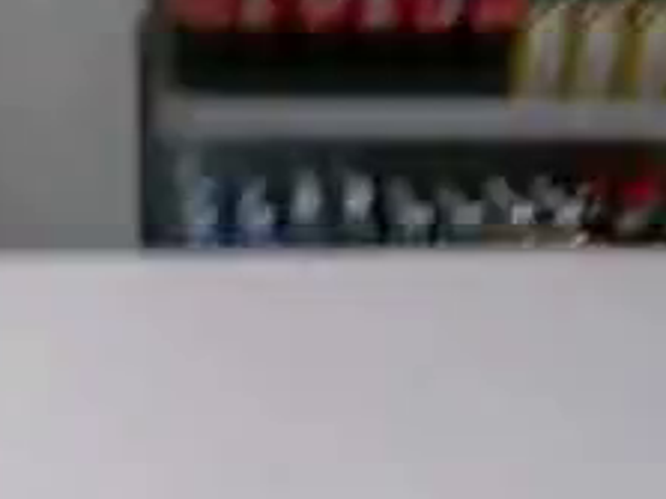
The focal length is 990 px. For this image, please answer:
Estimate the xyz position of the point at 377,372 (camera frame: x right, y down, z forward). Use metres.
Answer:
(0.020, 0.058, 0.467)

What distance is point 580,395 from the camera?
0.456 m

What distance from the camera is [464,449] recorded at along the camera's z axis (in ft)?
1.328

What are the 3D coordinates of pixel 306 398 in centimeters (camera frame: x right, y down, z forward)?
(-1.3, 6.7, 43.7)

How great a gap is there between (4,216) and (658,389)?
1615 millimetres

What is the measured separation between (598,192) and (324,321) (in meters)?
1.020

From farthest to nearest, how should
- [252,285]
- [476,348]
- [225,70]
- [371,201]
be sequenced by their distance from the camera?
[371,201]
[225,70]
[252,285]
[476,348]

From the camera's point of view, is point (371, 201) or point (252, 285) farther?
point (371, 201)

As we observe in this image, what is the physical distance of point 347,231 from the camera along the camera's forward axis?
1364mm

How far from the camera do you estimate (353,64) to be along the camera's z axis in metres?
1.347

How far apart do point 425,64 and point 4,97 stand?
0.845m

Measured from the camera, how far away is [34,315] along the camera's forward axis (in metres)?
0.503

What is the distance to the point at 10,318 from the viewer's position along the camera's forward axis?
501 mm

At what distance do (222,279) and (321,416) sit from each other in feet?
0.538

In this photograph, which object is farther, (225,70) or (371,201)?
(371,201)

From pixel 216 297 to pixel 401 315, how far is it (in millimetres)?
101

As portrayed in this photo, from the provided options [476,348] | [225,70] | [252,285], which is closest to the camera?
[476,348]

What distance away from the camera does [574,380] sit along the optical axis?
1.539 feet

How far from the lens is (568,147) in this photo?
1.568 meters

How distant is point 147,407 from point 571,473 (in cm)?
17.7

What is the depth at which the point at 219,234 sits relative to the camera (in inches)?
53.48

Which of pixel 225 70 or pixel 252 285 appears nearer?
pixel 252 285

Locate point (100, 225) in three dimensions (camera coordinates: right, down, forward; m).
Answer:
(-0.456, -0.045, 1.892)
